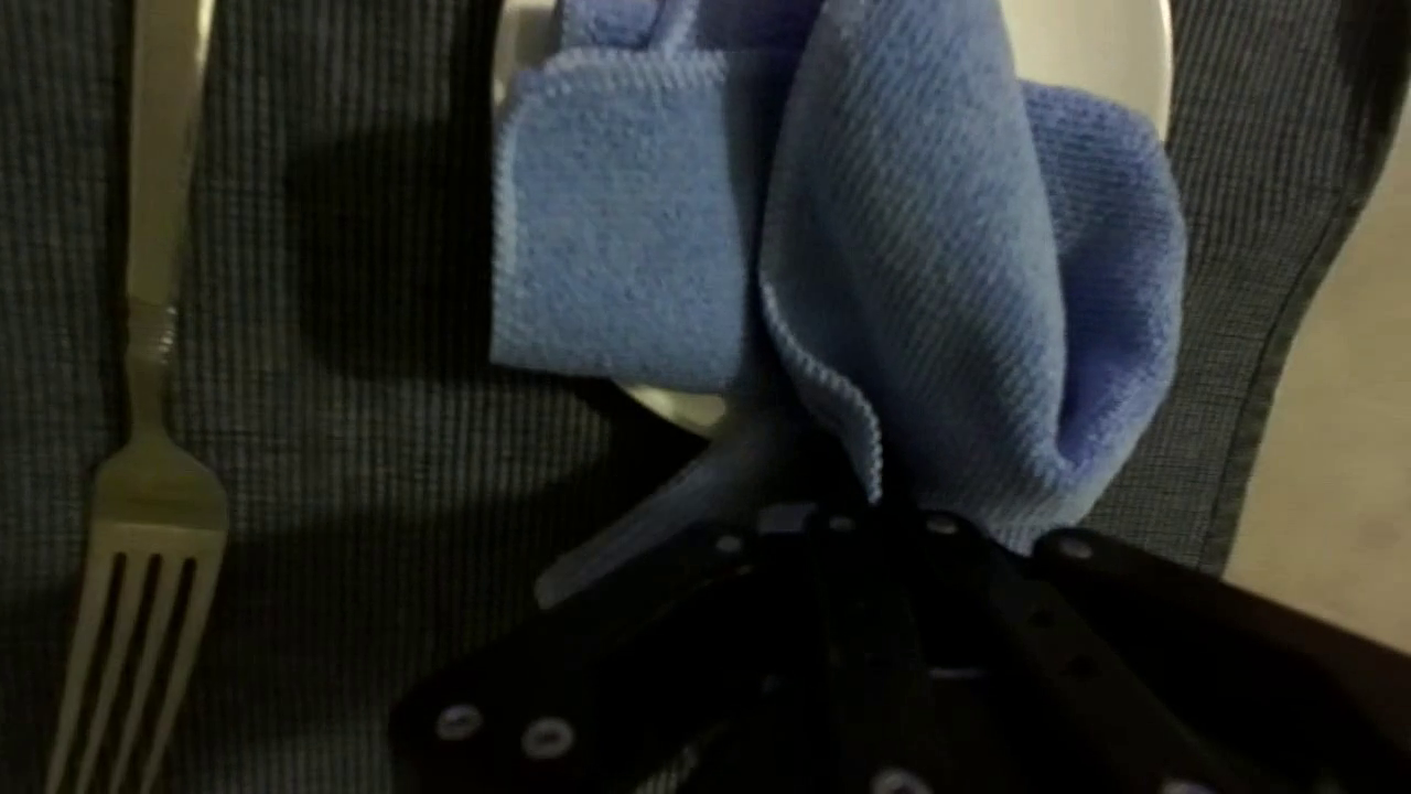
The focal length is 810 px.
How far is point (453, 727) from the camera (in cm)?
8.3
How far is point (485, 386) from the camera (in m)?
0.177
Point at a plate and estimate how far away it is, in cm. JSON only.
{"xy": [1089, 42], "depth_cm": 17.0}
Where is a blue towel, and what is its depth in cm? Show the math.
Position in the image: (835, 185)
Opposite edges: (496, 314), (1183, 237)
Apparent size = sqrt((1183 - 496)**2 + (314 - 237)**2) = 691 px
True size ~ 12.2 cm
Distance from the camera = focal length * true size / apparent size = 810 * 12.2 / 691 = 14.3 cm
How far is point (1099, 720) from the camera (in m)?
0.077
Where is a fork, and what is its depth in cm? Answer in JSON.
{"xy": [159, 494], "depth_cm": 16.7}
